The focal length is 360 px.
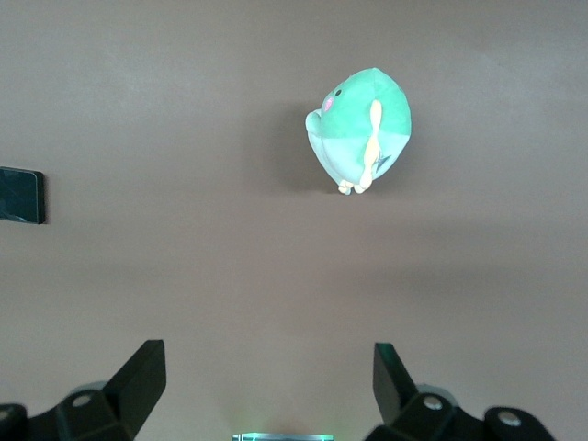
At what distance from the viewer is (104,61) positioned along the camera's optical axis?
1.726 feet

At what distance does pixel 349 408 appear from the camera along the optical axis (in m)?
0.658

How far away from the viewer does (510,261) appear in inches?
23.47

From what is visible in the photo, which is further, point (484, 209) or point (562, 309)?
point (562, 309)

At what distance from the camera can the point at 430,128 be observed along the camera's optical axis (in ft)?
1.803

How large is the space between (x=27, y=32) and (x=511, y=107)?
2.406 feet

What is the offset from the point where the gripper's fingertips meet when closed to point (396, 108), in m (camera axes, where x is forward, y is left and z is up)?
(0.216, -0.118, 0.181)

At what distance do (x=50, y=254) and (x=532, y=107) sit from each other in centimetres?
81.3

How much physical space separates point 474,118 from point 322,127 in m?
0.283

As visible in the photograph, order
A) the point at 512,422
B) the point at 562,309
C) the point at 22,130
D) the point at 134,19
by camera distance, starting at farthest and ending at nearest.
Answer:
the point at 562,309 → the point at 22,130 → the point at 134,19 → the point at 512,422

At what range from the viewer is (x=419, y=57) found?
1.730ft

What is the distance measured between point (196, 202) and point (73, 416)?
0.492 meters

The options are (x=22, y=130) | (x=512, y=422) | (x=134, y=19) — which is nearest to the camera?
(x=512, y=422)

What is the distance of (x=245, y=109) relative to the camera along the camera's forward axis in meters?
0.543

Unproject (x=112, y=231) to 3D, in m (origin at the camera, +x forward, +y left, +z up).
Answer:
(0.583, 0.303, -0.015)

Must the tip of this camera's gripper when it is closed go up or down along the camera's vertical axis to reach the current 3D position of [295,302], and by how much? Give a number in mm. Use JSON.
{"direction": "down", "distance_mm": 79}

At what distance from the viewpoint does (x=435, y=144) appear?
1.822ft

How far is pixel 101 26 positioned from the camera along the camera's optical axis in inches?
20.30

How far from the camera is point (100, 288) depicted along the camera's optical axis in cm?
60.5

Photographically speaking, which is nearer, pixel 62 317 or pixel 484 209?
pixel 484 209

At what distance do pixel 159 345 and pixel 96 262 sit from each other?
0.533 meters

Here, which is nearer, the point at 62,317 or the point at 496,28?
the point at 496,28

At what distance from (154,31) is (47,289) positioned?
0.462m

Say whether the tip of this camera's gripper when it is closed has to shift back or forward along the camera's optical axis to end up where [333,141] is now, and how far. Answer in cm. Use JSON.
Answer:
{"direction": "forward", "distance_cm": 23.6}

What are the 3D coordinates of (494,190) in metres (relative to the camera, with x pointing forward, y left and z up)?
(0.571, -0.321, 0.051)

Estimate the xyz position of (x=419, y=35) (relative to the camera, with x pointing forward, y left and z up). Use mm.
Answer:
(521, -182, 276)

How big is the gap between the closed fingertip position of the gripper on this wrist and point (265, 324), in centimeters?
47.4
